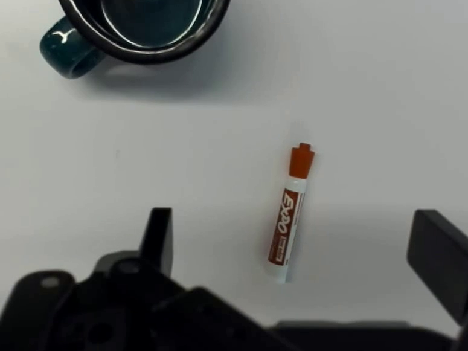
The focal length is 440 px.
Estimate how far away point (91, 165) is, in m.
0.360
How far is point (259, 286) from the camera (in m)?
0.393
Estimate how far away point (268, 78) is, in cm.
35.8
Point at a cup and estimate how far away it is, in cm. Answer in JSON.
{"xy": [145, 2], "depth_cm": 33.0}
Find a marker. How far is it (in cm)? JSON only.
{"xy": [292, 197], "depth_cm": 37.3}
